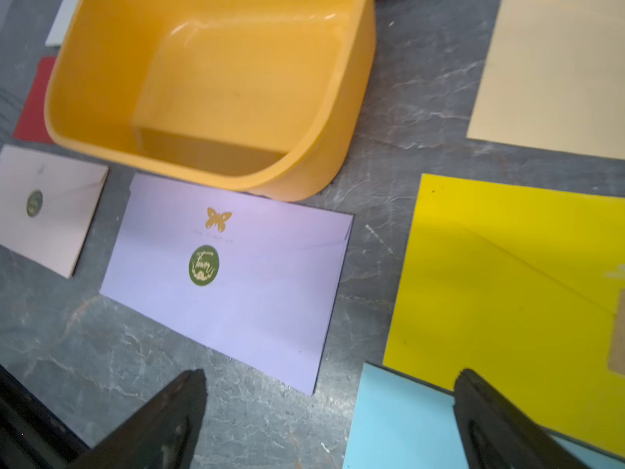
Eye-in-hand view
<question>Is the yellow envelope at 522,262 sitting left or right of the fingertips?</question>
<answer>right</answer>
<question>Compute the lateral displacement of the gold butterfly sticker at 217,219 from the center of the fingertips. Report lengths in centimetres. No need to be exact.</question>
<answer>left: 9 centimetres</answer>
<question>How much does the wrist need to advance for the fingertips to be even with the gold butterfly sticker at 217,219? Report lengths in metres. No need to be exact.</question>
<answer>~0.13 metres</answer>
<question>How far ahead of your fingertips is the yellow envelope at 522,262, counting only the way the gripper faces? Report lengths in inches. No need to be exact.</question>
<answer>~2 inches</answer>
